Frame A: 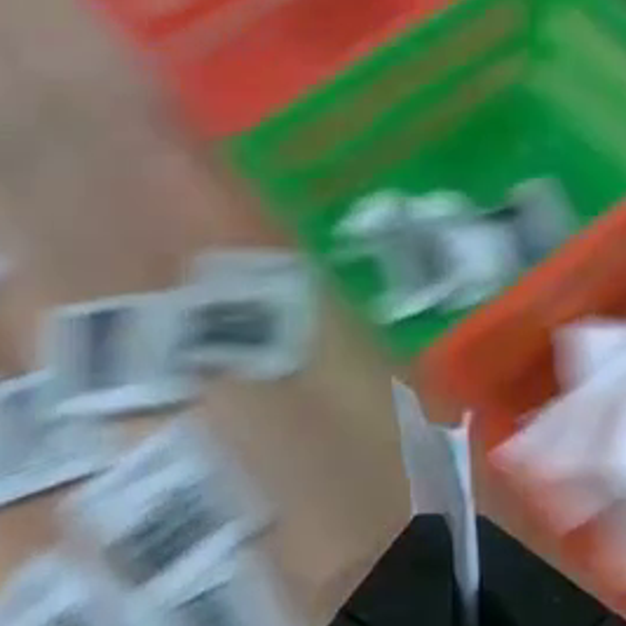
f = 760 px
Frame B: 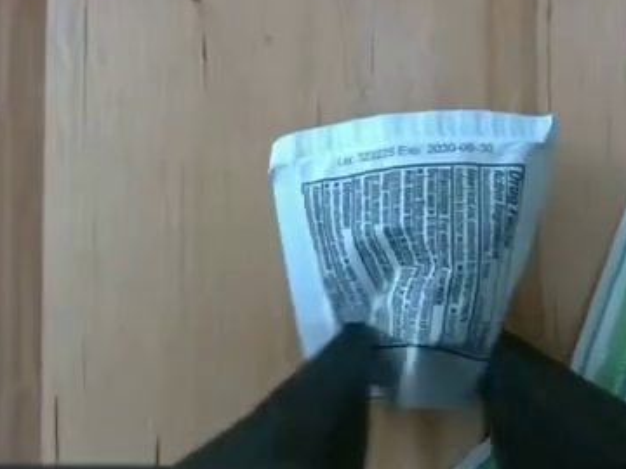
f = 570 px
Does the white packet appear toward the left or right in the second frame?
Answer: right
